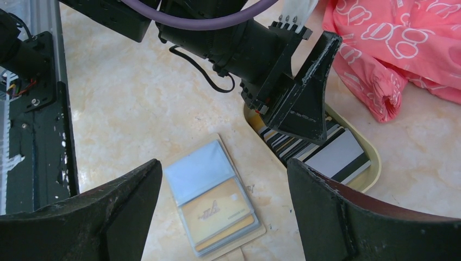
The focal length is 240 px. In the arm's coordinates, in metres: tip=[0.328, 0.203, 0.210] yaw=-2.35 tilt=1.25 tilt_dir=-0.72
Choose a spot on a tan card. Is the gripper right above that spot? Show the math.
Tan card: at (213, 211)
Where the gripper would land: (250, 197)
Gap right in the image ≈ -0.048 m
Gap up in the image ≈ -0.020 m
Image right, in the arm's axes = (cos(yaw), sin(yaw)) = (cos(-2.35), sin(-2.35)) = (-0.703, -0.711)
Image up, in the arm's axes = (-sin(yaw), cos(yaw)) = (0.711, -0.703)
Move = gap right * image right + gap up * image up = -0.048 * (-0.703, -0.711) + (-0.020) * (0.711, -0.703) = (0.020, 0.048) m
Target = tip + move = (0.328, 0.203) + (0.020, 0.048) = (0.348, 0.251) m
Distance to move = sqrt(0.020^2 + 0.048^2) = 0.052 m
Lined up (within 0.02 m)? 0.052 >= 0.02, so no
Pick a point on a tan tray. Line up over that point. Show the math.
Tan tray: at (365, 179)
Where the gripper would land: (250, 197)
Gap right in the image ≈ 0.146 m
Gap up in the image ≈ 0.017 m
Image right, in the arm's axes = (cos(yaw), sin(yaw)) = (cos(-2.35), sin(-2.35)) = (-0.703, -0.711)
Image up, in the arm's axes = (-sin(yaw), cos(yaw)) = (0.711, -0.703)
Move = gap right * image right + gap up * image up = 0.146 * (-0.703, -0.711) + 0.017 * (0.711, -0.703) = (-0.091, -0.116) m
Target = tip + move = (0.328, 0.203) + (-0.091, -0.116) = (0.237, 0.087) m
Distance to move = sqrt((-0.091)^2 + (-0.116)^2) = 0.147 m
Lined up to begin with (within 0.02 m)? 0.147 >= 0.02, so no
